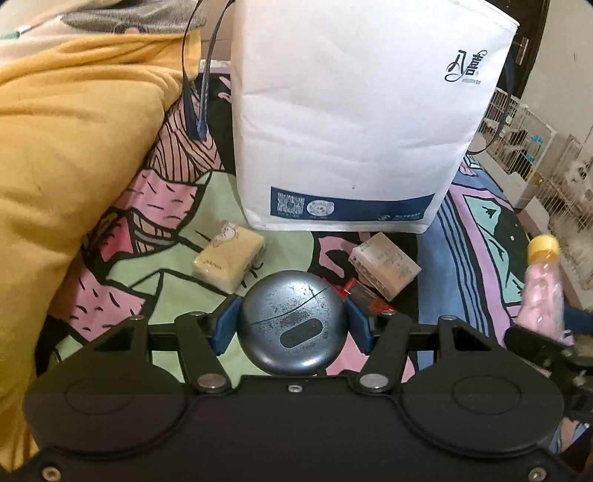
Say the depth of the spot at 356,389. Use inches. Answer in JSON.
=> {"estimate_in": 2.3}
Say the depth of the spot at 228,119. Use inches. Answer in JSON.
=> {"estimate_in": 19.7}
Say the depth of the spot at 431,47. Use inches. Answer in JSON.
=> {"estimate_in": 6.3}
